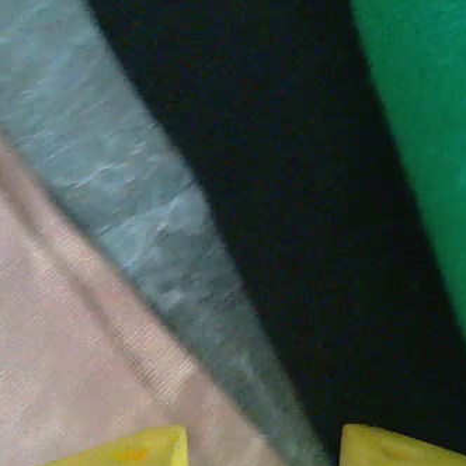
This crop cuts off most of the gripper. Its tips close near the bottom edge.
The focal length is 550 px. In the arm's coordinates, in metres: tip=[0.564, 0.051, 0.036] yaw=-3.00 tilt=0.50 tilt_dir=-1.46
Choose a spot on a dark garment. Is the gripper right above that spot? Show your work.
Dark garment: pixel (232, 121)
Spot straight below the gripper: (265, 428)
Offset right in the image ≈ -0.007 m
Offset up in the image ≈ 0.059 m
Image right, in the arm's axes = (cos(yaw), sin(yaw)) = (cos(-3.00), sin(-3.00)) = (-0.990, -0.141)
Image up, in the arm's axes = (-sin(yaw), cos(yaw)) = (0.141, -0.990)
Move = offset right · image right + offset up · image up = -0.007 · (-0.990, -0.141) + 0.059 · (0.141, -0.990) = (0.015, -0.057) m
Goal = tip + move = (0.564, 0.051) + (0.015, -0.057) = (0.579, -0.006) m
Length of the move = √(0.015² + (-0.057)²) = 0.059 m
Lined up (within 0.02 m)? 0.059 ≥ 0.02, so no
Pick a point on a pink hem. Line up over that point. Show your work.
Pink hem: pixel (91, 291)
Spot straight below the gripper: (265, 428)
Offset right in the image ≈ -0.034 m
Offset up in the image ≈ 0.027 m
Image right, in the arm's axes = (cos(yaw), sin(yaw)) = (cos(-3.00), sin(-3.00)) = (-0.990, -0.141)
Image up, in the arm's axes = (-sin(yaw), cos(yaw)) = (0.141, -0.990)
Move = offset right · image right + offset up · image up = -0.034 · (-0.990, -0.141) + 0.027 · (0.141, -0.990) = (0.037, -0.022) m
Goal = tip + move = (0.564, 0.051) + (0.037, -0.022) = (0.601, 0.029) m
Length of the move = √(0.037² + (-0.022)²) = 0.043 m
Already lined up (within 0.02 m)? 0.043 ≥ 0.02, so no
